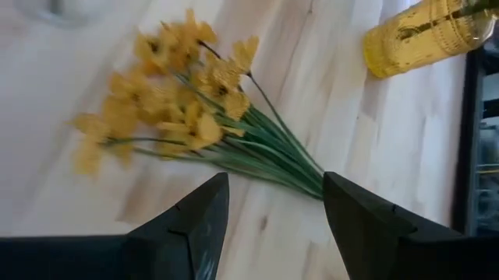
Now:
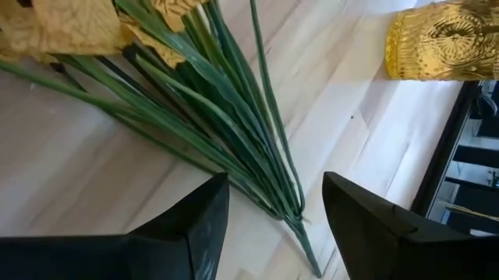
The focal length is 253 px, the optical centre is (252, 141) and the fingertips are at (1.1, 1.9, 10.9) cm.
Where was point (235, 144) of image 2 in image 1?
[278, 162]
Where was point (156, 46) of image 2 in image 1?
[233, 130]
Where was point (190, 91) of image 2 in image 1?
[248, 142]
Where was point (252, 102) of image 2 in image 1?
[280, 135]
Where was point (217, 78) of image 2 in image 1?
[258, 132]
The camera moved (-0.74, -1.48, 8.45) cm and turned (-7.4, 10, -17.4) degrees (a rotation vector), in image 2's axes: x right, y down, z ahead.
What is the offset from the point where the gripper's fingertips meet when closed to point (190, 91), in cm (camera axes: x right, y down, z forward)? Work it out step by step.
Same point in image 1: (248, 142)
Lens distortion: small, but the point shifts too little to triangulate reliably
Depth by eye ≈ 10.3 cm
Right of the camera = (x − centre x) × depth / focal length = (190 − 252) × 10.3 / 253 = -2.5 cm
Down from the camera = (y − centre y) × depth / focal length = (91 − 141) × 10.3 / 253 = -2.0 cm
From the fingertips = (right, down, depth) − fingertips = (-2.5, -2.0, 10.3) − (1.1, 1.9, 10.9) = (-3.6, -3.9, -0.6) cm
Would closing now pinch that exact spot? no
